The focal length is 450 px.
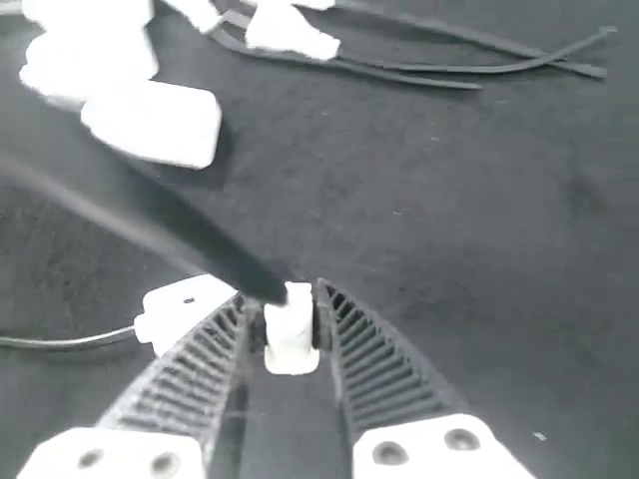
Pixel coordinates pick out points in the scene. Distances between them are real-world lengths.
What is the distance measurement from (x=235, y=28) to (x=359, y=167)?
0.090m

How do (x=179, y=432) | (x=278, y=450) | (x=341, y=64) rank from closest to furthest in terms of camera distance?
(x=179, y=432) → (x=278, y=450) → (x=341, y=64)

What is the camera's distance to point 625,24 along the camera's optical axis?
216 millimetres

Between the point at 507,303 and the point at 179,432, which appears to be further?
the point at 507,303

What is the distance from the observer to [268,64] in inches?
8.51

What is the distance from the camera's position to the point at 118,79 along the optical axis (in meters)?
0.205

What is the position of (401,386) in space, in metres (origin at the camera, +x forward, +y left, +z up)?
(0.089, -0.017, -0.030)

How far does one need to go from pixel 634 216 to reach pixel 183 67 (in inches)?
8.56

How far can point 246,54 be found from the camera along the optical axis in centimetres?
21.7

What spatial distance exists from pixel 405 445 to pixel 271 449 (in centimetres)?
13.2

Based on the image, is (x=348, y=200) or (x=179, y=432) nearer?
(x=179, y=432)

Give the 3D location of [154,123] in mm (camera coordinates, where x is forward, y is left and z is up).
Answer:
(191, 67, 46)

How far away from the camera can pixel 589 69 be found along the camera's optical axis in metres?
0.211

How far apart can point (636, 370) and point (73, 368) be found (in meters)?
0.241

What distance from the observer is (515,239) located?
0.201m

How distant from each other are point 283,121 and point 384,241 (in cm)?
7.3

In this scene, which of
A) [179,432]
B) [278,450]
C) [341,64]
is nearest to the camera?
[179,432]

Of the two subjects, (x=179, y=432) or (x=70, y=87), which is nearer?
(x=179, y=432)

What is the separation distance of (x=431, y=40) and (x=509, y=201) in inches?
3.32

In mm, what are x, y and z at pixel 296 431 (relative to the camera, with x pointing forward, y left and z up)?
(191, 7, -84)

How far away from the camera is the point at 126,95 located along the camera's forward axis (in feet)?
0.631

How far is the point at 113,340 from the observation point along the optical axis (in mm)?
199

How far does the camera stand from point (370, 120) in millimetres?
211
